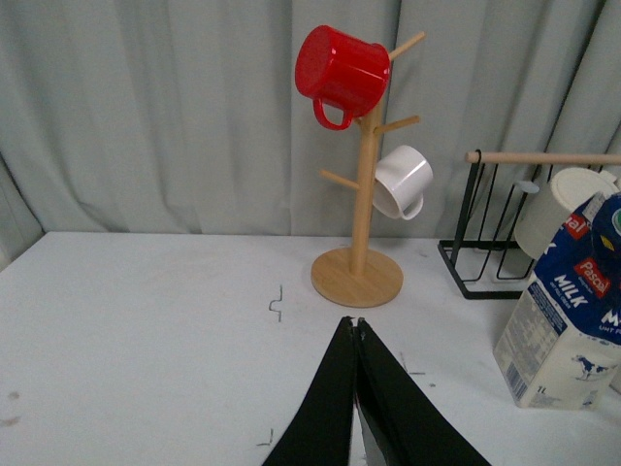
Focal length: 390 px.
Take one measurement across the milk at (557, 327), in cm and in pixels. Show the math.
True size: about 16.8 cm
Opposite edges: (557, 231), (557, 409)
Apparent size = 409 - 231 = 178 px
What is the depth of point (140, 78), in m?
0.48
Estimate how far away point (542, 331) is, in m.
0.34
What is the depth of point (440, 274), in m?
0.56
